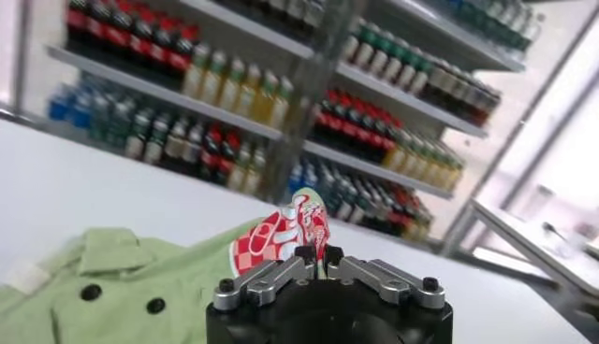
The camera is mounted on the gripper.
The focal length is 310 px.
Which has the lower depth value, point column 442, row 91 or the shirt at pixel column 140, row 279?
The shirt at pixel column 140, row 279

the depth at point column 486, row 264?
Roughly 8.6 ft

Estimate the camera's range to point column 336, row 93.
Roughly 4.9 ft

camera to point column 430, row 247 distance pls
Roughly 5.4 ft

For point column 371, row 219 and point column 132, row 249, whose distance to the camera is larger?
Point column 371, row 219

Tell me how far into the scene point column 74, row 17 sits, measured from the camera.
Roughly 3.5 ft

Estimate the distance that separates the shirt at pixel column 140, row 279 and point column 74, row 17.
Roughly 3.9 ft

